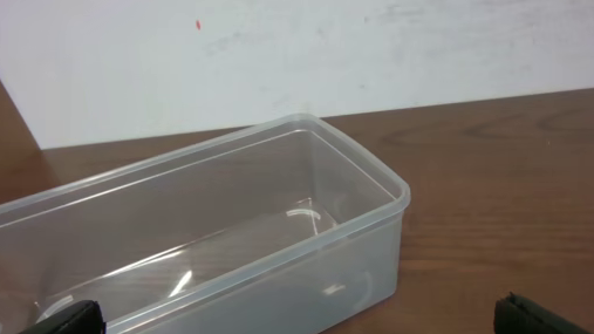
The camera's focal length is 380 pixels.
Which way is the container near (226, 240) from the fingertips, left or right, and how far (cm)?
left by 8.7 cm
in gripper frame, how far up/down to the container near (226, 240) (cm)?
down by 15.6 cm
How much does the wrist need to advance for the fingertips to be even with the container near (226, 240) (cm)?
approx. 25.4 cm
